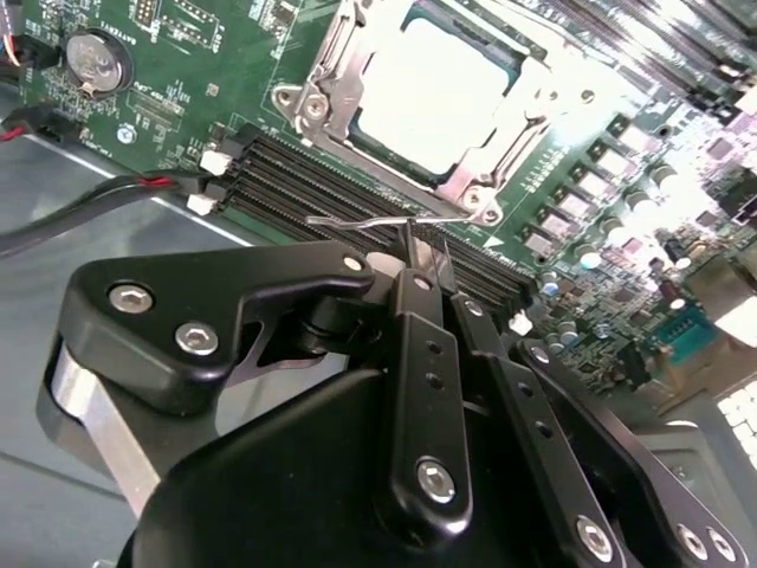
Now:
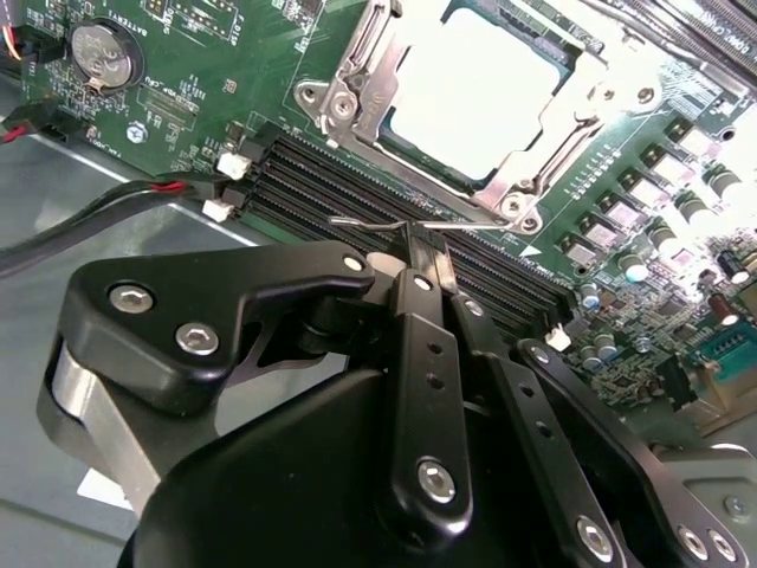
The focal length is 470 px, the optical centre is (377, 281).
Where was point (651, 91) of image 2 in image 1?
[592, 93]
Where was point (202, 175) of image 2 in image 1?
[187, 173]
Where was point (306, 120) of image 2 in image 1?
[283, 120]
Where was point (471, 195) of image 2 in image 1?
[435, 189]
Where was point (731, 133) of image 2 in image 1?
[666, 130]
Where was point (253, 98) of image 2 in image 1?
[234, 101]
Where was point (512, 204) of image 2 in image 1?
[473, 196]
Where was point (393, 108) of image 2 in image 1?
[360, 108]
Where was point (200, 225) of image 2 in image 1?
[186, 220]
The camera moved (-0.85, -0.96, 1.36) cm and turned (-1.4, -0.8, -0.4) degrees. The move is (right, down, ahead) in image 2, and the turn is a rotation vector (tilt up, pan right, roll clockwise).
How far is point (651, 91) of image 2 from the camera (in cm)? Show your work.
Match in image 1: (592, 93)
Lens distortion: small
Without the rotation = (592, 93) rotated by (1.4, 0.8, 0.4) degrees = (604, 80)
Shift in x = 604 − 651 = -47 px
Pixels from centre = 604 − 377 = 227 px
Depth = (focal length × move right − pixels from centre × move ahead) / shift = (470 × (-0.85) − 227 × 1.36) / (-47) = (-399.5 − 308.72) / (-47) = -708.22 / (-47) = 15.1 cm
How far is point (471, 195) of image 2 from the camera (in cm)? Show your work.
Match in image 1: (435, 189)
Lens distortion: small
Without the rotation = (435, 189) rotated by (1.4, 0.8, 0.4) degrees = (443, 177)
Shift in x = 443 − 471 = -28 px
Pixels from centre = 443 − 377 = 66 px
Depth = (focal length × move right − pixels from centre × move ahead) / shift = (470 × (-0.85) − 66 × 1.36) / (-28) = (-399.5 − 89.76) / (-28) = -489.26 / (-28) = 17.5 cm
